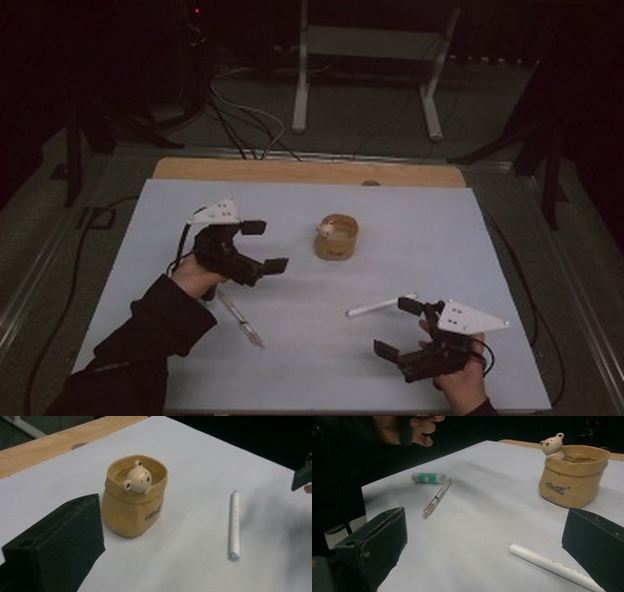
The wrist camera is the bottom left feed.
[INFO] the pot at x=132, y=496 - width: 7 centimeters
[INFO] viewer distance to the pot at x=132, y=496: 24 centimeters
